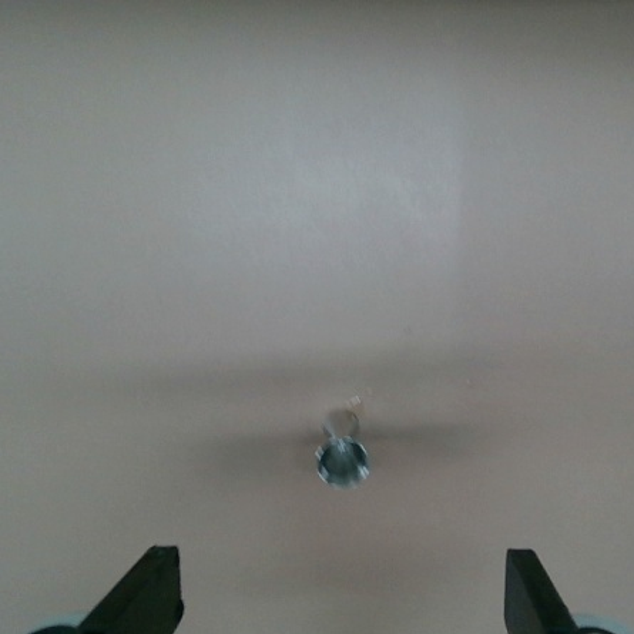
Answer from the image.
<question>Looking at this frame, how far are the fingertips from the shiny metal jigger?</question>
<answer>~38.8 centimeters</answer>
